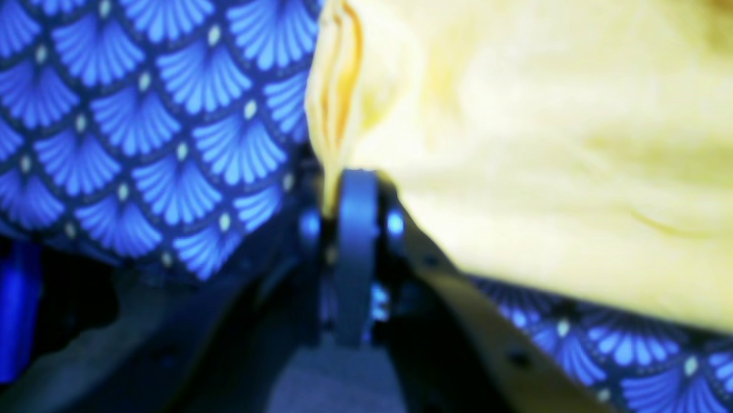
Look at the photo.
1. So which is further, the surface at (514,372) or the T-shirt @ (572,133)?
the T-shirt @ (572,133)
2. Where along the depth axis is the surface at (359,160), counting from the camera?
about 125 mm
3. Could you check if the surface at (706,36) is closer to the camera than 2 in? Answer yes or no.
no
